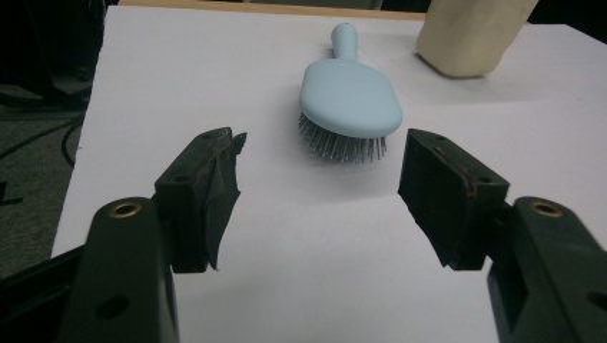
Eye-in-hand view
From where this photo was taken, how far away is the cup at (474, 35) (cm)?
32 centimetres
the depth at the point at (19, 200) (cm)?
87 centimetres
Let me know the depth of the hairbrush at (348, 105). (Unit: cm)
20 centimetres
Which lies at a shorter distance from the camera: the point at (404, 185) or the point at (274, 272)?
the point at (404, 185)
